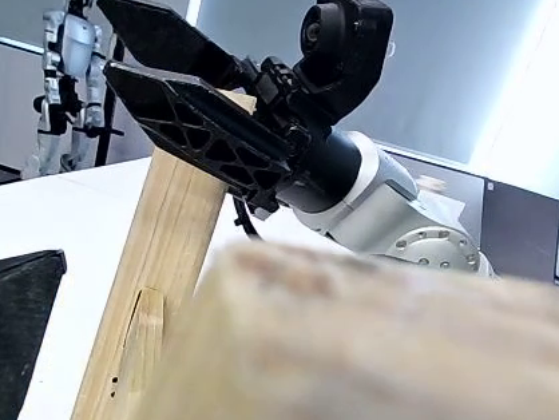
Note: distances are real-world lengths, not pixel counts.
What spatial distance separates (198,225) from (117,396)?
0.291ft

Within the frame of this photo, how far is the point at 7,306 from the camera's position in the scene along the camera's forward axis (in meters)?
0.067

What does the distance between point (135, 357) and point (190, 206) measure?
0.078m

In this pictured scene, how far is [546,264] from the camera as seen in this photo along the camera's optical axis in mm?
994

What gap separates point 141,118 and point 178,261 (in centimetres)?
7.4

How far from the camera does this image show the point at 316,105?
20.0 centimetres

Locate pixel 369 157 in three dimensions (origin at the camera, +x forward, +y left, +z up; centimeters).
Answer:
(23.8, -5.0, 2.9)

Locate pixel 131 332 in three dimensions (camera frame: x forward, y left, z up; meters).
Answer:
(0.188, 0.072, -0.060)

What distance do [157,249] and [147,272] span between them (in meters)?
0.012

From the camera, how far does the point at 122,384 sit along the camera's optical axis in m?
0.180

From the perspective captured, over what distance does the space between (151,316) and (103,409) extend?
0.047 meters

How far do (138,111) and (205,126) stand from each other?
2.7cm

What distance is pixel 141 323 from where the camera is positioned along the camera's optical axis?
7.46 inches

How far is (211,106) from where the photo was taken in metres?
0.160

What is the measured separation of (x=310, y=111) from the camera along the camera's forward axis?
20.0 cm

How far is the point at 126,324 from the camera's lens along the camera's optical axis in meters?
0.188

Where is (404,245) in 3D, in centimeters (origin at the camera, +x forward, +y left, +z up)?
(24.7, -7.1, -2.1)

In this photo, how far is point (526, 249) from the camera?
3.376ft
